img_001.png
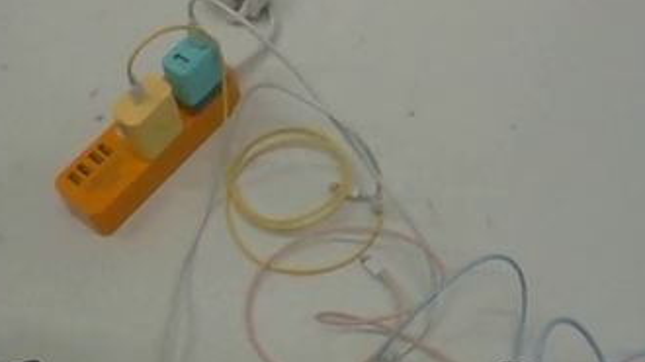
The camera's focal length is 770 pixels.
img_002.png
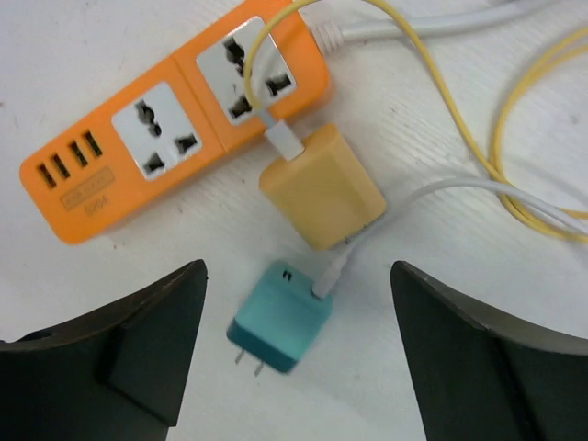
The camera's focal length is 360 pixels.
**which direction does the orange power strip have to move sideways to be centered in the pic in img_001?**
right

